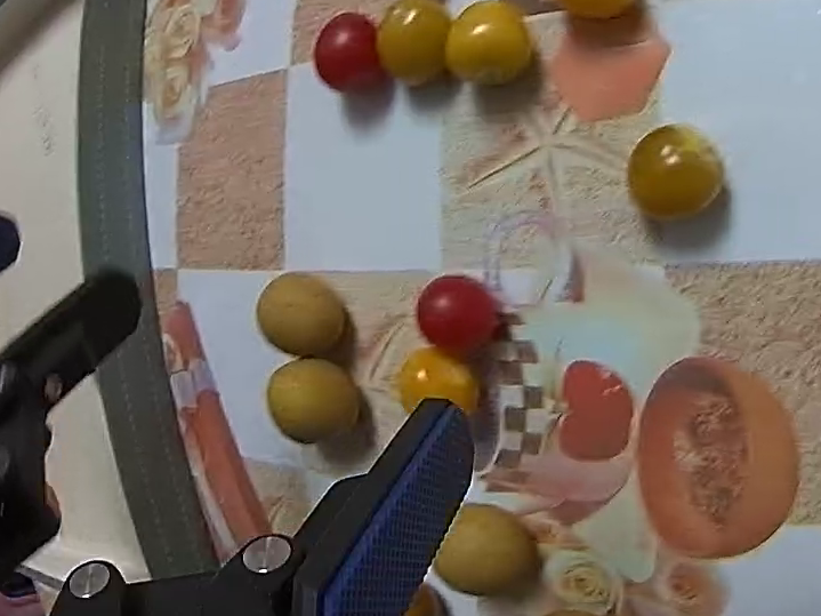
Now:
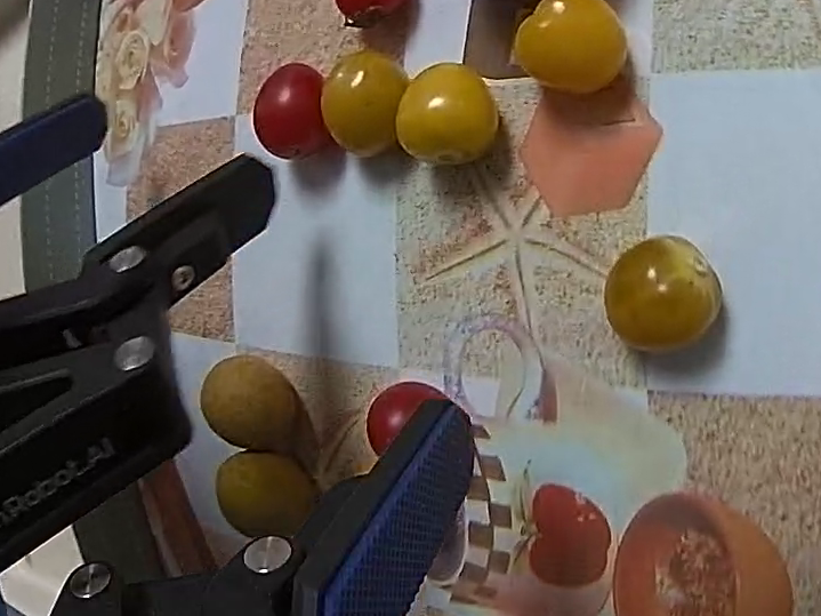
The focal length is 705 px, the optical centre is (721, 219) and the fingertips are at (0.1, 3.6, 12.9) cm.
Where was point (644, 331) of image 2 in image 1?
[660, 200]
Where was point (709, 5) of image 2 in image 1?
out of view
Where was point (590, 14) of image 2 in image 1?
out of view
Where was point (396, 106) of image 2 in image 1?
[445, 36]
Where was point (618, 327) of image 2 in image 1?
[638, 202]
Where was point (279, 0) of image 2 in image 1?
out of view
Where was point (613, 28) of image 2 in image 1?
out of view
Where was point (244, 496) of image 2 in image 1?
[295, 399]
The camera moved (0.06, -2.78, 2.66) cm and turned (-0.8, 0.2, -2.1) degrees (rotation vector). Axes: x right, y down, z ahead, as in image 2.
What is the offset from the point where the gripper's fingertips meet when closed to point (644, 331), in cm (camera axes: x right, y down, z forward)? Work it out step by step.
In image 1: (660, 200)
Lens distortion: small
Without the rotation = (660, 200) rotated by (0.8, -0.2, 2.1) degrees = (658, 188)
Parallax in y = 188 - 331 = -143 px
Pixels from centre = 188 - 219 = -31 px
Depth = (focal length * move down - pixels from centre * move ahead) / parallax = (705 * (-2.78) - (-31) * 2.66) / (-143) = (-1959.9 - (-82.46)) / (-143) = -1877.44 / (-143) = 13.1 cm
Right of the camera = (x - centre x) * depth / focal length = (644 - 721) * 13.1 / 705 = -1.4 cm
Down from the camera = (y - centre y) * depth / focal length = (331 - 219) * 13.1 / 705 = 2.1 cm
Offset = (right, down, depth) - fingertips = (-1.4, 2.1, 13.1) - (0.1, 3.6, 12.9) = (-1.5, -1.5, 0.2) cm
Between the fingers? maybe
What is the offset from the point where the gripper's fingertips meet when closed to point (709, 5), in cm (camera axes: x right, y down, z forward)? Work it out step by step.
In image 1: out of view, so can't triangulate
Depth by eye: about 14.4 cm
Right of the camera = (x - centre x) * depth / focal length = (709 - 721) * 14.4 / 705 = -0.2 cm
Down from the camera = (y - centre y) * depth / focal length = (5 - 219) * 14.4 / 705 = -4.4 cm
Offset = (right, down, depth) - fingertips = (-0.2, -4.4, 14.4) - (0.1, 3.6, 12.9) = (-0.3, -8.0, 1.5) cm
Between the fingers? no
